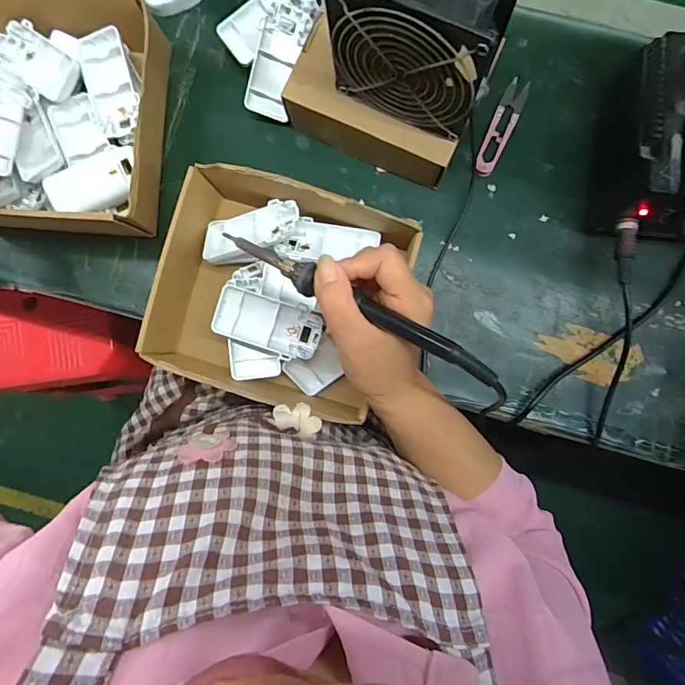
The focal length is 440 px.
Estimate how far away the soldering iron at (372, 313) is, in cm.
28.6
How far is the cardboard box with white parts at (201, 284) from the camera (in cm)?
41.0
